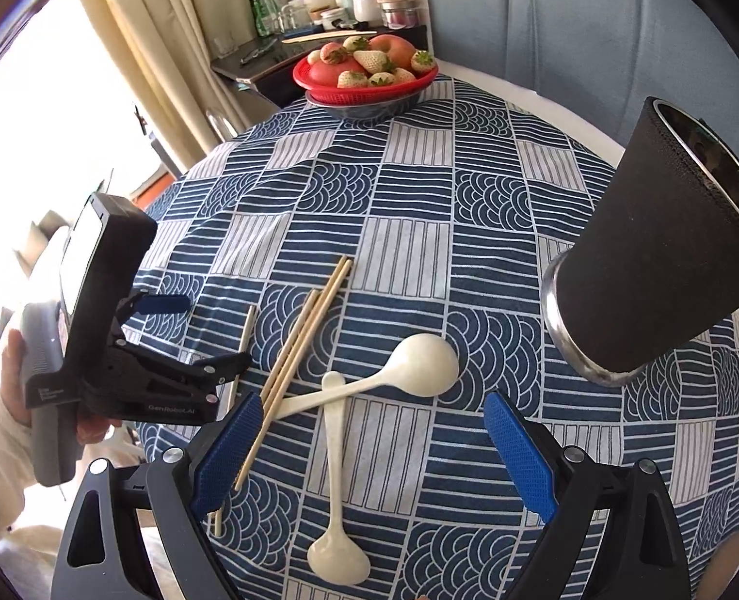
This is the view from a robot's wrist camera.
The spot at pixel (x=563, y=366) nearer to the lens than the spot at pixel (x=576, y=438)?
Nope
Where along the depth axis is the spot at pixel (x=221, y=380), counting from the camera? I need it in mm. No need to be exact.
175 millimetres
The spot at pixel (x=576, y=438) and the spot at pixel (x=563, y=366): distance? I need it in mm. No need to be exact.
53 millimetres
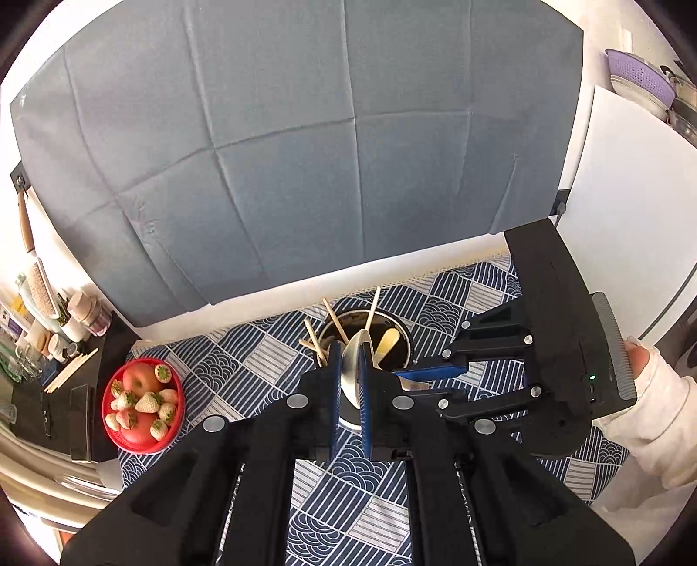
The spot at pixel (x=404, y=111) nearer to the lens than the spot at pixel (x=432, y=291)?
Yep
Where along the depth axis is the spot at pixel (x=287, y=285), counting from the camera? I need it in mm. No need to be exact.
551 millimetres
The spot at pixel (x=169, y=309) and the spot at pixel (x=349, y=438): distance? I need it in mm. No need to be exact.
456 millimetres
